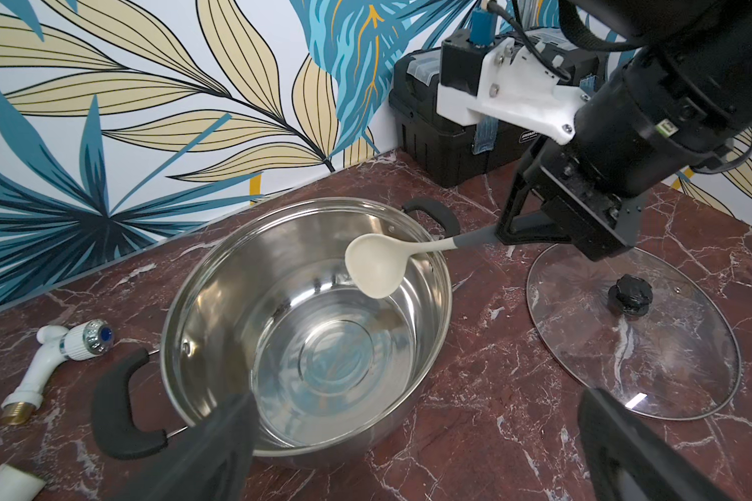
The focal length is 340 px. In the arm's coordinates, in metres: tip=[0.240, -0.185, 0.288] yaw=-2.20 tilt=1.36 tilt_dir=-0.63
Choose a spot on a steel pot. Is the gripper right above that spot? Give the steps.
Steel pot: pixel (275, 331)
Going straight down, the gripper lands: below the image
Error right in the image: about -0.167 m
Error up in the image: about 0.192 m
Image right, in the arm's axes = (cos(yaw), sin(yaw)) = (cos(-2.20), sin(-2.20)) = (-0.589, -0.808)
Image up, in the arm's axes = (-sin(yaw), cos(yaw)) = (0.808, -0.589)
Move = error right * image right + error up * image up = -0.167 * (-0.589, -0.808) + 0.192 * (0.808, -0.589) = (0.253, 0.022) m
New position = tip + move = (0.240, -0.185) + (0.253, 0.022) = (0.493, -0.163) m
Distance to move = sqrt(0.253^2 + 0.022^2) = 0.254 m
Lined up (within 0.02 m)? 0.254 >= 0.02, so no
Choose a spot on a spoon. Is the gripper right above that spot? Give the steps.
Spoon: pixel (375, 254)
Going straight down, the gripper lands: below the image
Error right in the image: about -0.045 m
Error up in the image: about 0.244 m
Image right, in the arm's axes = (cos(yaw), sin(yaw)) = (cos(-2.20), sin(-2.20)) = (-0.589, -0.808)
Image up, in the arm's axes = (-sin(yaw), cos(yaw)) = (0.808, -0.589)
Move = error right * image right + error up * image up = -0.045 * (-0.589, -0.808) + 0.244 * (0.808, -0.589) = (0.224, -0.107) m
New position = tip + move = (0.240, -0.185) + (0.224, -0.107) = (0.464, -0.292) m
Distance to move = sqrt(0.224^2 + (-0.107)^2) = 0.248 m
Lined up (within 0.02 m)? 0.248 >= 0.02, so no
